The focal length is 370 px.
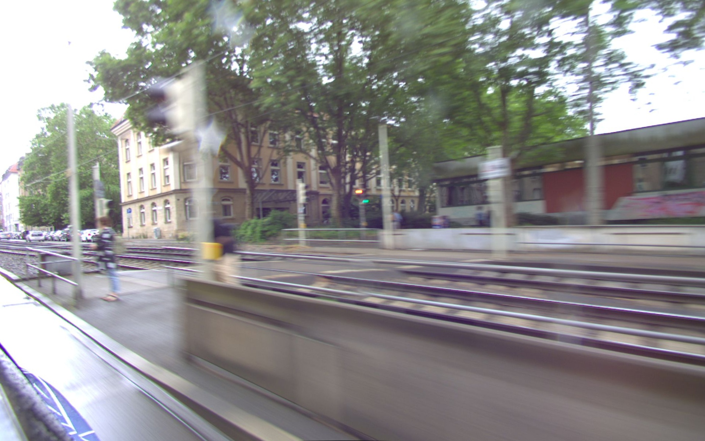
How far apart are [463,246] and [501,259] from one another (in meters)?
1.61

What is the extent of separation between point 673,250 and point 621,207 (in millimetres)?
11981

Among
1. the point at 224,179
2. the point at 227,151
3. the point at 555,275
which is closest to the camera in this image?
the point at 555,275

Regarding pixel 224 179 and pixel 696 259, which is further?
pixel 224 179

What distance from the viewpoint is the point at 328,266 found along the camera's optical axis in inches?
523

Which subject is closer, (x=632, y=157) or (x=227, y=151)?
(x=632, y=157)

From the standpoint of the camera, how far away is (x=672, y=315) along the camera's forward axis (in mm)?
5979

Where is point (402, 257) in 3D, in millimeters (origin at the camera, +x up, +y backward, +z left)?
(-1552, -15310, -2331)

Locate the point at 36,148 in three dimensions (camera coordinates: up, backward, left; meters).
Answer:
(12.54, -67.12, 56.79)

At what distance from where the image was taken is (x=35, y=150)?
63.9 m

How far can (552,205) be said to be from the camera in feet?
76.5

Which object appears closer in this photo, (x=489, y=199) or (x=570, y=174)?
(x=570, y=174)

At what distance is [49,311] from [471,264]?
11.1 metres

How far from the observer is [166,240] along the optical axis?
38.1 metres

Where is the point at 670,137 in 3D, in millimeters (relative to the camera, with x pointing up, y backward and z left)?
(4109, -19113, -16888)

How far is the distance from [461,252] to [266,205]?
2737 centimetres

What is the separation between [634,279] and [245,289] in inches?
358

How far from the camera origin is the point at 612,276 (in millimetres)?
8324

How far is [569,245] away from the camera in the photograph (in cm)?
1095

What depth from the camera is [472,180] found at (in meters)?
27.2

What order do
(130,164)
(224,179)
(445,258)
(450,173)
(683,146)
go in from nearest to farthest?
(445,258)
(683,146)
(450,173)
(224,179)
(130,164)

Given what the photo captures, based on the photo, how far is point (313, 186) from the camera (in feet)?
153

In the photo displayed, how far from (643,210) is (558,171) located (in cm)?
798
